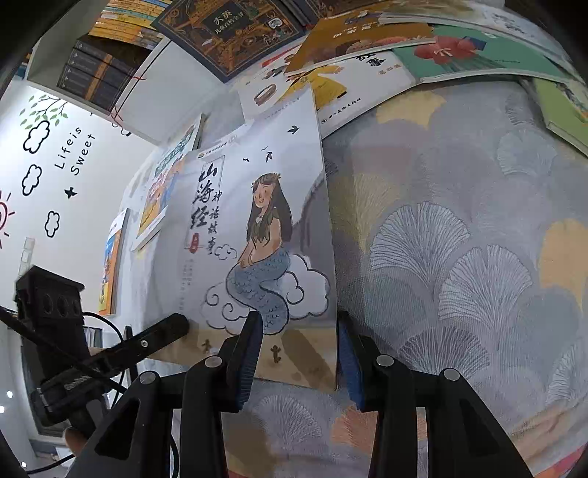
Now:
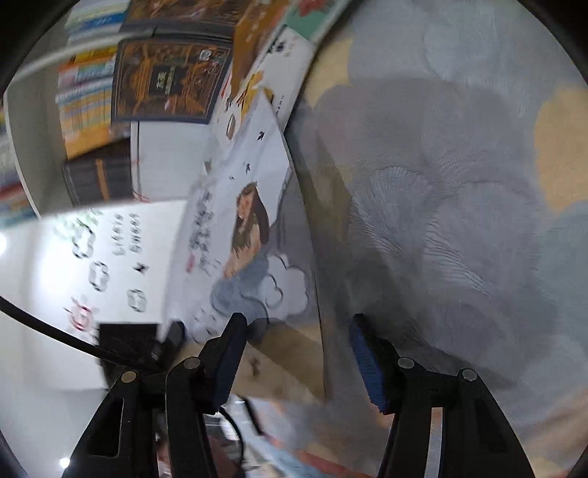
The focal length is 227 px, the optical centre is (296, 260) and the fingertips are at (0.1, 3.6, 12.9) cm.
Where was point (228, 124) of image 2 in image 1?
[262, 91]
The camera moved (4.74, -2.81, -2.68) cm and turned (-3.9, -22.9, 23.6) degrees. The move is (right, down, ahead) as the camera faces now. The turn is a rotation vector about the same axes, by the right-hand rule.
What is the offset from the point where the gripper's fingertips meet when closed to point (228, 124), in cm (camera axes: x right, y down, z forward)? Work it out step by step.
Match in image 1: (262, 91)
Lens distortion: too large to triangulate
Depth by eye ≈ 22.4 cm
Right of the camera ≈ -8.0 cm
Down from the camera ≈ -16.1 cm
Offset = (right, down, depth) - fingertips = (-8.0, -16.1, 22.4) - (0.1, 3.6, 12.9) = (-8.1, -19.7, 9.5) cm
Is that point where the fingertips would close? no
